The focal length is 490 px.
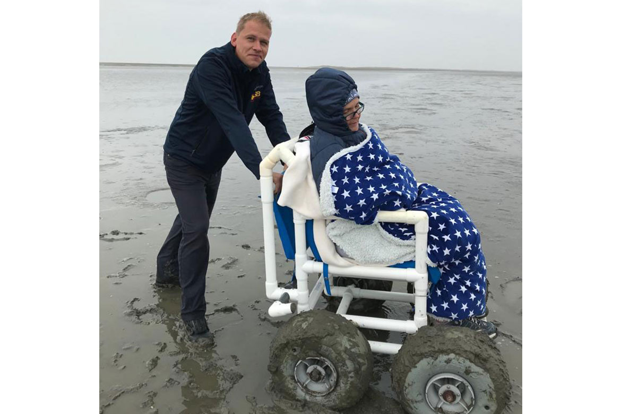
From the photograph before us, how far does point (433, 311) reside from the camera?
299 centimetres

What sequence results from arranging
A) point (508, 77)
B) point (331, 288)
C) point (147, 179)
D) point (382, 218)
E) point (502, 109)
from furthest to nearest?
point (508, 77) → point (502, 109) → point (147, 179) → point (331, 288) → point (382, 218)

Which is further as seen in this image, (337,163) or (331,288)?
(331,288)

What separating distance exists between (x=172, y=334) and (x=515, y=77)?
54.0 m

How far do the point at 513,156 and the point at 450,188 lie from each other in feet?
10.1

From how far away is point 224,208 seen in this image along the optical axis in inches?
269

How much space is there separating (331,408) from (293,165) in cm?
142

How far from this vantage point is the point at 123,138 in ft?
39.9

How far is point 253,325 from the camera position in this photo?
155 inches

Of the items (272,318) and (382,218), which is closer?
(382,218)

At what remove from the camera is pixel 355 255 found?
290 centimetres

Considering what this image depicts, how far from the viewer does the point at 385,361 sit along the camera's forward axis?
133 inches

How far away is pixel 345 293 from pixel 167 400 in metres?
1.35

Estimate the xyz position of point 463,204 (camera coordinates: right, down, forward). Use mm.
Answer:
(2120, -33, 6855)

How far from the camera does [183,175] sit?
3.69 metres

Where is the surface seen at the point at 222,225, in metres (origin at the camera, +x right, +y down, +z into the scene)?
(-1.10, 0.23, 6.16)

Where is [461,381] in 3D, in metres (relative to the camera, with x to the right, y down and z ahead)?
(0.80, 0.93, 2.62)

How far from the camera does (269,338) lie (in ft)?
12.2

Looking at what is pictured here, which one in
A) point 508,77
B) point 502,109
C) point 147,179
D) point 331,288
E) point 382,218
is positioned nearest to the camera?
point 382,218

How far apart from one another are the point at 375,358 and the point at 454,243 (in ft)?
3.68

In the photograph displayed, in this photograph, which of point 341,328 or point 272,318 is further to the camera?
point 272,318

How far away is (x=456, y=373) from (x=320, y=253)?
99cm

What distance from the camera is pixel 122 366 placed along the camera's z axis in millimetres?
3402
